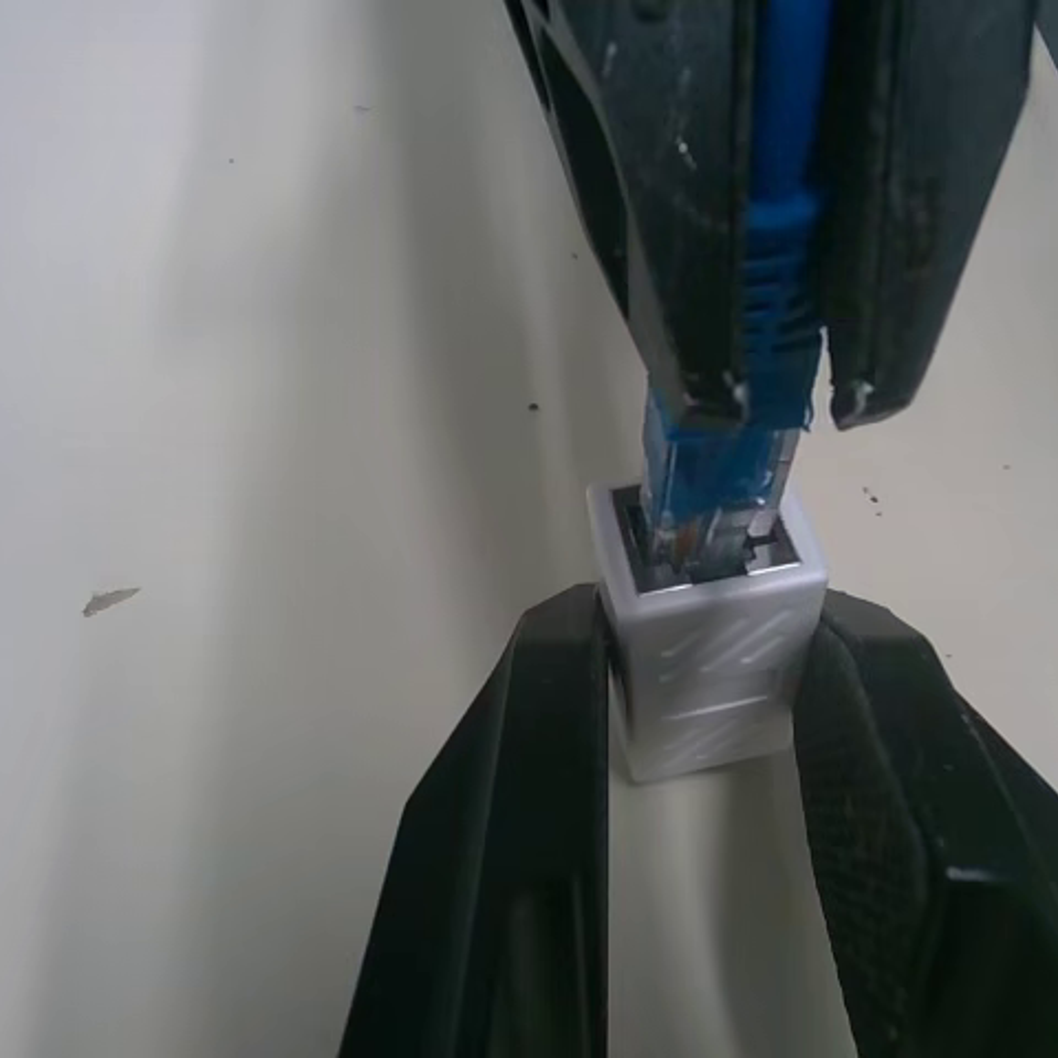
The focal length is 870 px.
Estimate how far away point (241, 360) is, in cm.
13.5
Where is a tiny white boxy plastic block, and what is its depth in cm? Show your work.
Position in the image: (710, 651)
Opposite edges: (615, 634), (821, 608)
Size in the image = sqrt((821 - 615)^2 + (634 - 608)^2) = 208 px
Actual size ≈ 2.0 cm
Depth = focal length * actual size / size in the image = 870 * 2.0 / 208 = 8.4 cm
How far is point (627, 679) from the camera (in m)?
0.086
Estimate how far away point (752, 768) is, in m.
0.102
